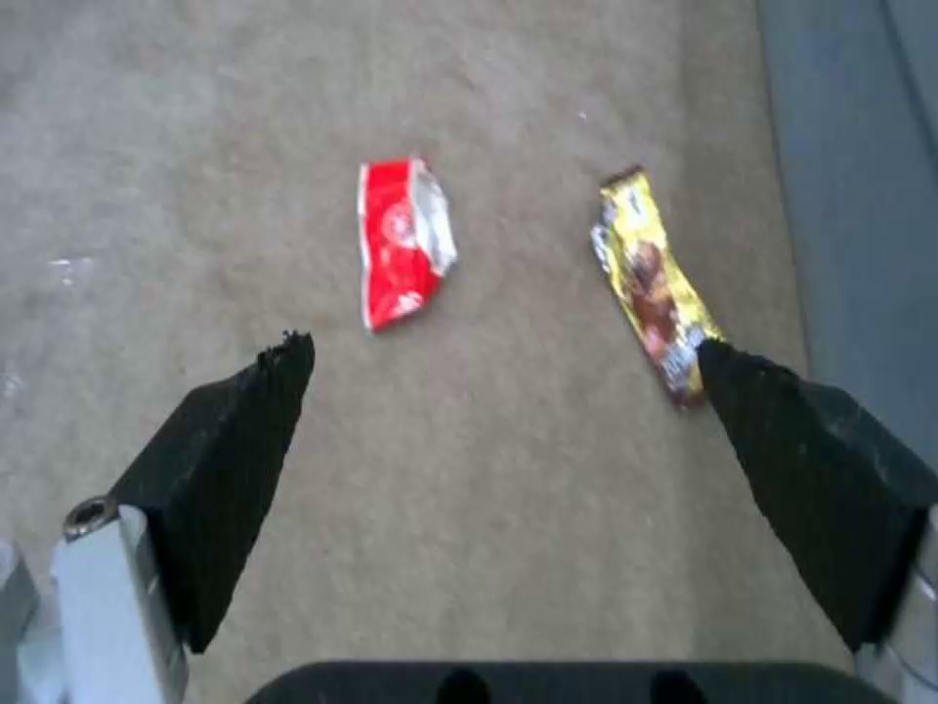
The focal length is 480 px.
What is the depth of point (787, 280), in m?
0.526
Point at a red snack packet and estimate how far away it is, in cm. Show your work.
Pixel: (401, 240)
Edges: (360, 246), (454, 241)
Apparent span = √((454 - 360)² + (246 - 241)²) = 94 px
Physical span ≈ 9.8 cm
Depth = focal length · physical span / apparent span = 480 · 9.8 / 94 = 50.0 cm
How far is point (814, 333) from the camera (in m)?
0.464
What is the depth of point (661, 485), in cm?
42.8
